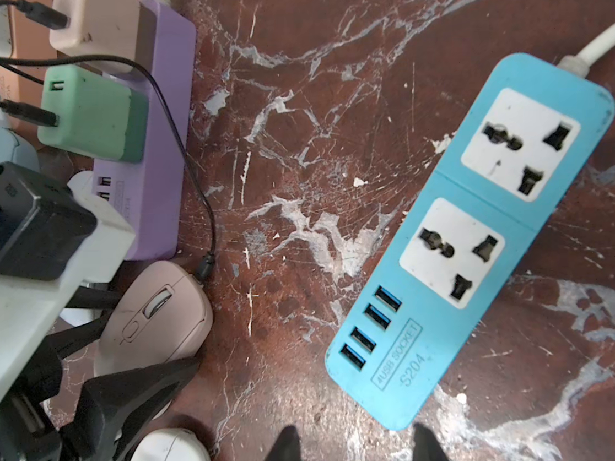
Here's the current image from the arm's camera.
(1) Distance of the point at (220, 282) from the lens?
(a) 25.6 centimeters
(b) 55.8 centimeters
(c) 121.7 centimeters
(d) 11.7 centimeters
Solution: (a) 25.6 centimeters
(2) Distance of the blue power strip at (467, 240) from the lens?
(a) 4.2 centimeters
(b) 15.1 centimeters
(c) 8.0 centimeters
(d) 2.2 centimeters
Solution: (b) 15.1 centimeters
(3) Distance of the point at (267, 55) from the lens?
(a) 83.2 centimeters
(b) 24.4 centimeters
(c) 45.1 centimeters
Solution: (b) 24.4 centimeters
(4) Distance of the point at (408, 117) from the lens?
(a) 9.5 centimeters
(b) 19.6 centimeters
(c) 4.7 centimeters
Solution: (b) 19.6 centimeters
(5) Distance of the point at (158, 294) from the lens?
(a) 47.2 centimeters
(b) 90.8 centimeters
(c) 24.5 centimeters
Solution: (c) 24.5 centimeters
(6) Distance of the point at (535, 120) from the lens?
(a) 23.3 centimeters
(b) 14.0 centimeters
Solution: (b) 14.0 centimeters
